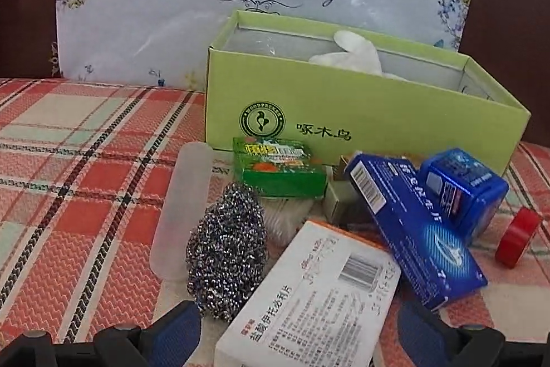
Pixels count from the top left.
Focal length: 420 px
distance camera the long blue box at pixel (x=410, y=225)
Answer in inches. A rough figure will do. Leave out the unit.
9
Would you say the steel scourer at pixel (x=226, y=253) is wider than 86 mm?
No
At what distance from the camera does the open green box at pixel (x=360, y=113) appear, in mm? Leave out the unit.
319
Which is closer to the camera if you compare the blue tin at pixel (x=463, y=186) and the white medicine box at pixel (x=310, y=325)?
white medicine box
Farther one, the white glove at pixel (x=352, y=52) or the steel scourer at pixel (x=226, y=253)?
white glove
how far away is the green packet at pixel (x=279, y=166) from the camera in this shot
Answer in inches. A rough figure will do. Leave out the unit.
11
